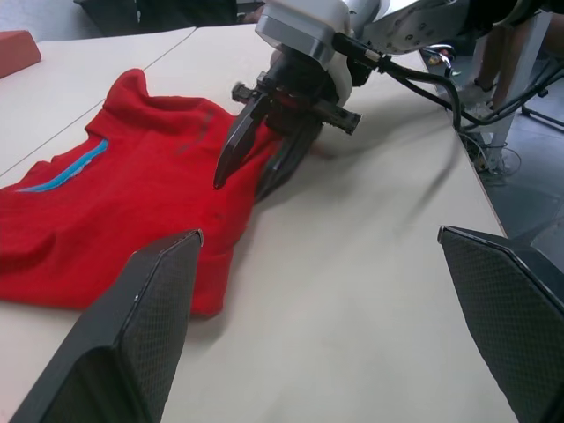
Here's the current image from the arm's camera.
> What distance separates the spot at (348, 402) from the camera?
5.2 inches
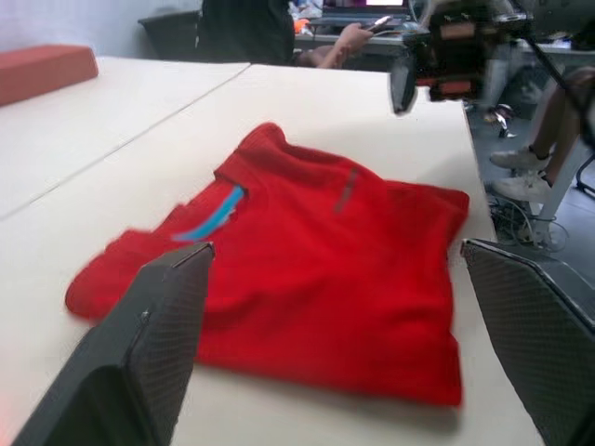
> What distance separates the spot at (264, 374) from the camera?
7.1 inches
